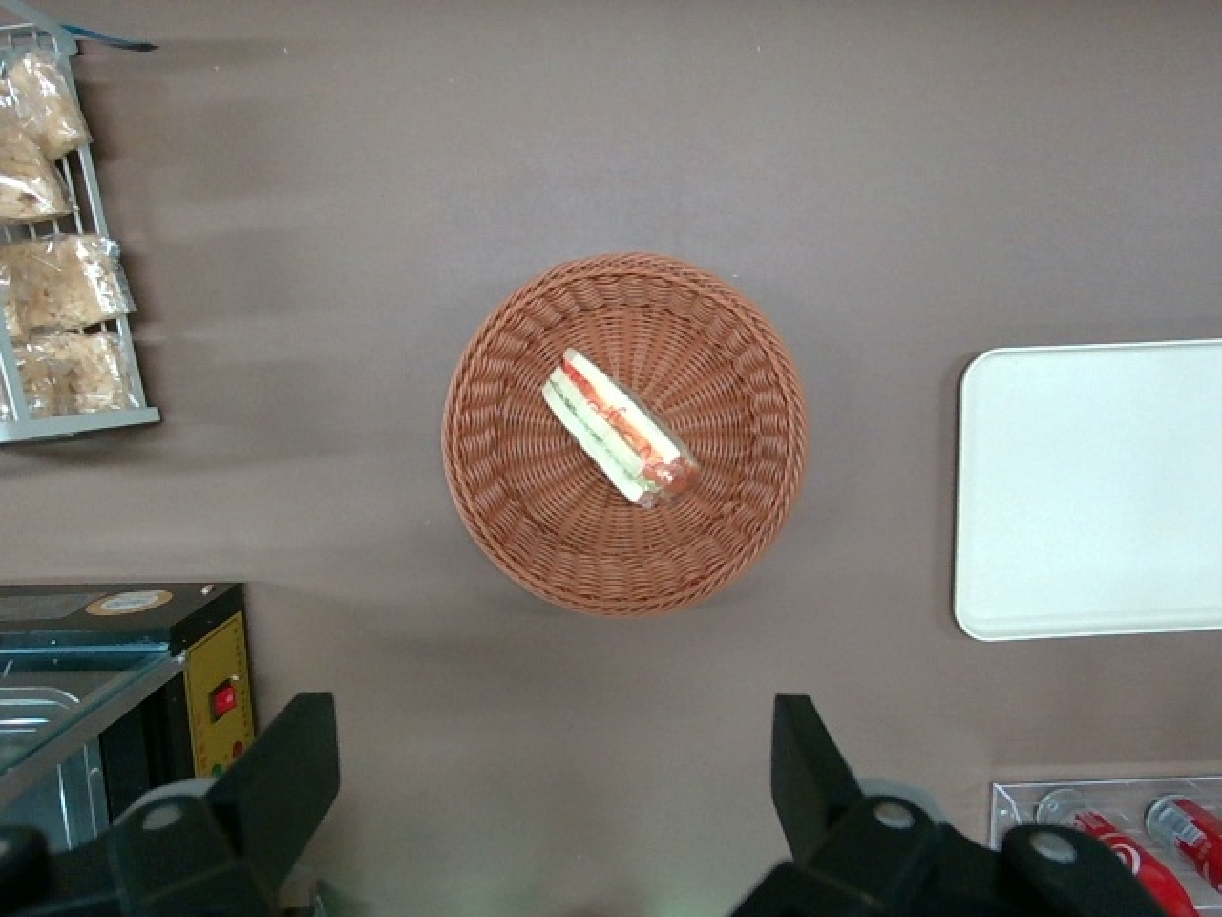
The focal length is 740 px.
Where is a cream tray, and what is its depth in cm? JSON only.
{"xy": [1089, 488], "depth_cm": 63.3}
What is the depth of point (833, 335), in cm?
61.4
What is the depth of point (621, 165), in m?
0.589
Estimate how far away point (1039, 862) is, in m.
0.090
